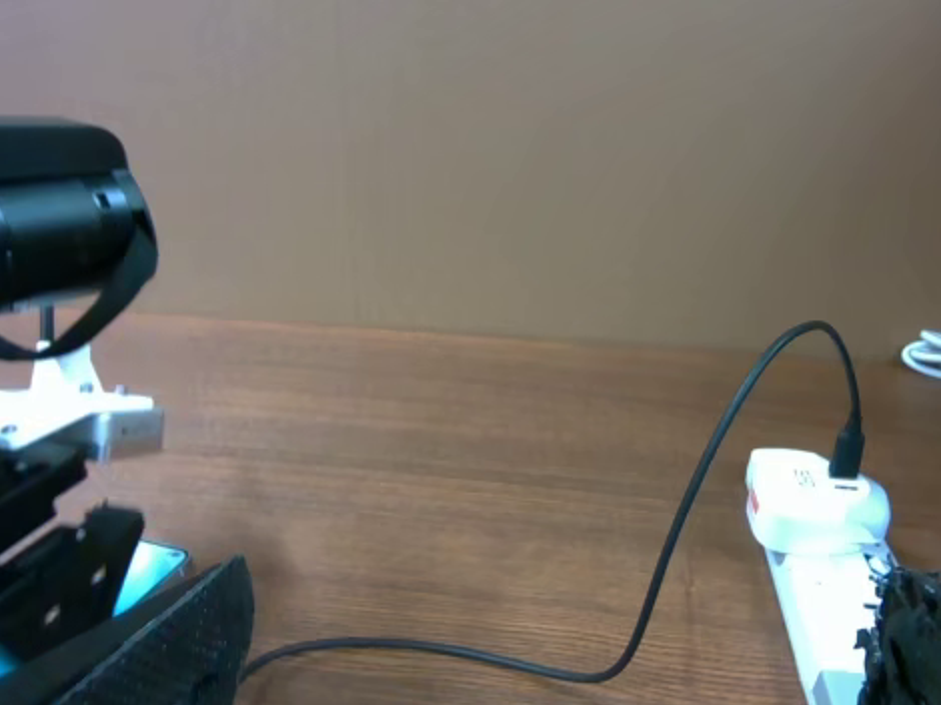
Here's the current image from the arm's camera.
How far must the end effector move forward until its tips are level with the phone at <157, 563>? Looks like 18.2 cm.
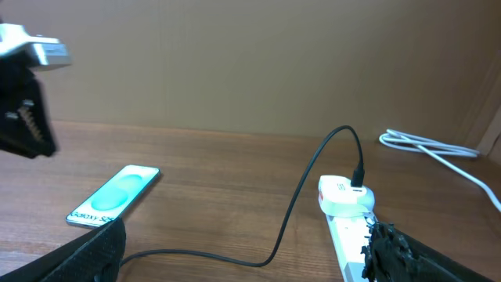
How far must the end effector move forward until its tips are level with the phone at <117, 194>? Looks like 24.0 cm.
